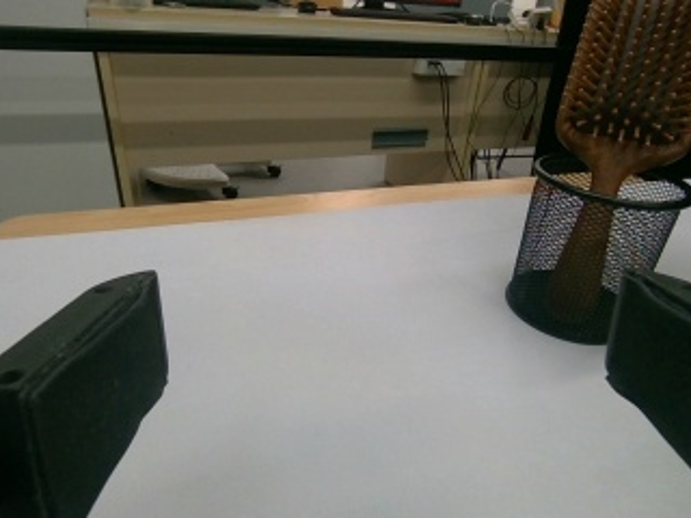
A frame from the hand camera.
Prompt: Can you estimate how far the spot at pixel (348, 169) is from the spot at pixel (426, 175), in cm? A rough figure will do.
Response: 58 cm

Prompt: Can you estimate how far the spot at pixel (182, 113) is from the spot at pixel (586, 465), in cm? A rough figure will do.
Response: 134 cm

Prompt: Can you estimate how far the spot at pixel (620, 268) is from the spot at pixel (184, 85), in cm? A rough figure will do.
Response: 127 cm

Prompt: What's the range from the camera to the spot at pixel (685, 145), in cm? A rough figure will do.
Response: 29 cm

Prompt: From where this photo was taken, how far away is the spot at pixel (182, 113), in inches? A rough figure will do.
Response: 52 in

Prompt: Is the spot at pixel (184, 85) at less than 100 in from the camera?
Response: yes

